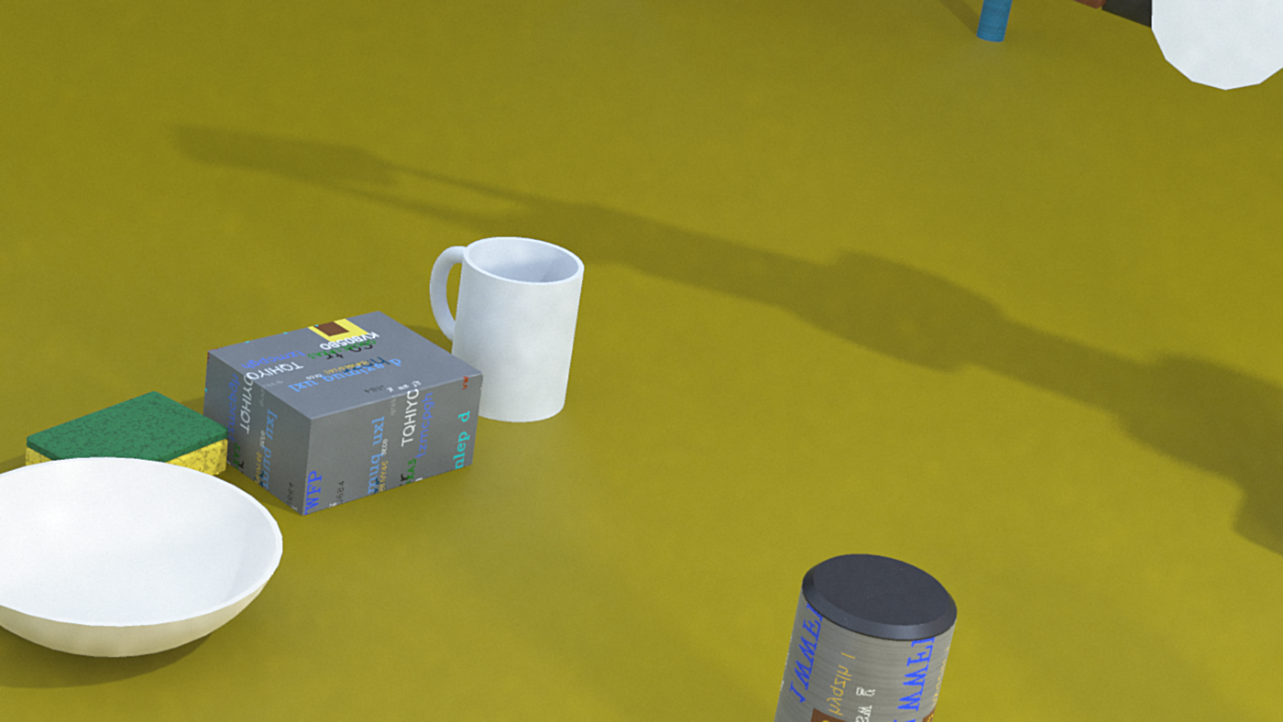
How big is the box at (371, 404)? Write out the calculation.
Actual size ≈ 14.2 cm
Opposite edges: (226, 439), (482, 379)
Size in pixels = sqrt((482 - 226)^2 + (439 - 379)^2) = 263 px
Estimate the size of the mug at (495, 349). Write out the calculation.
Actual size ≈ 11.1 cm
Opposite edges: (486, 417), (512, 237)
Size in pixels = sqrt((512 - 486)^2 + (417 - 237)^2) = 182 px
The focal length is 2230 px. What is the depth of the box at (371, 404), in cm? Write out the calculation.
Distance = focal length * actual size / size in pixels = 2230 * 14.2 / 263 = 120.4 cm
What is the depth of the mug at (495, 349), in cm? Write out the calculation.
Distance = focal length * actual size / size in pixels = 2230 * 11.1 / 182 = 136.0 cm
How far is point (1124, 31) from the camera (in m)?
2.360
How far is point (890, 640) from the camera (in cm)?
90.7
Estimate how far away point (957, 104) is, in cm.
202.4
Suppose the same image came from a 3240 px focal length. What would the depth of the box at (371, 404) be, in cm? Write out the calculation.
Distance = focal length * actual size / size in pixels = 3240 * 14.2 / 263 = 174.9 cm
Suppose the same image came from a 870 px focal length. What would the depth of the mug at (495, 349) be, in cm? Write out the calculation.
Distance = focal length * actual size / size in pixels = 870 * 11.1 / 182 = 53.1 cm
